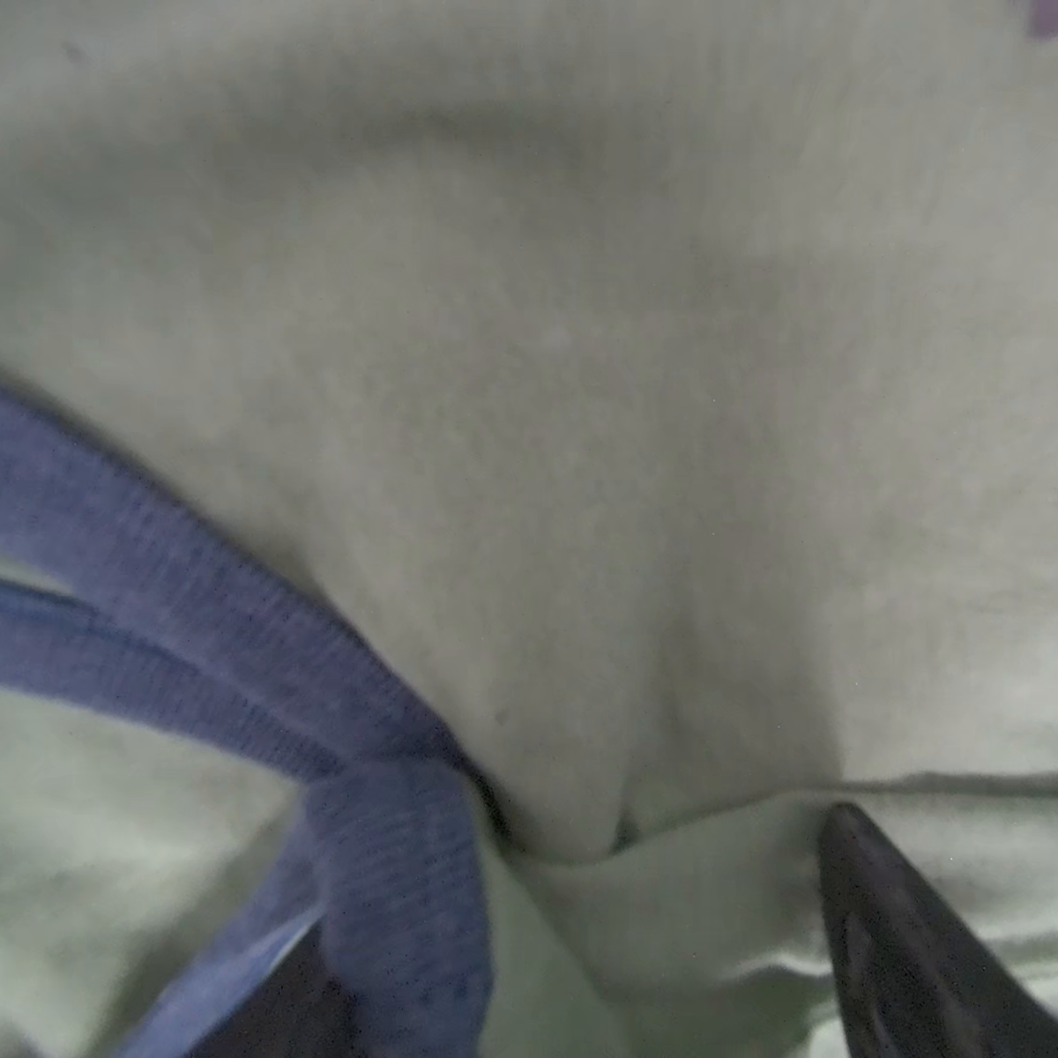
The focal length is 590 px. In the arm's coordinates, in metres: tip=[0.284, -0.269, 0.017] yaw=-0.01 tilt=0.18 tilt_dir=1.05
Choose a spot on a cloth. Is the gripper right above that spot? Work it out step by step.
Cloth: at (823, 391)
Going straight down, the gripper lands at: (613, 855)
Offset right in the image ≈ 0.029 m
Offset up in the image ≈ 0.067 m
Image right, in the arm's axes = (cos(yaw), sin(yaw)) = (cos(-0.01), sin(-0.01)) = (1.000, -0.010)
Image up, in the arm's axes = (-sin(yaw), cos(yaw)) = (0.010, 1.000)
Move = offset right * image right + offset up * image up = 0.029 * (1.000, -0.010) + 0.067 * (0.010, 1.000) = (0.030, 0.067) m
New position = tip + move = (0.284, -0.269) + (0.030, 0.067) = (0.314, -0.202) m
Distance to move = sqrt(0.030^2 + 0.067^2) = 0.073 m
Lined up (within 0.02 m)? 0.073 >= 0.02, so no
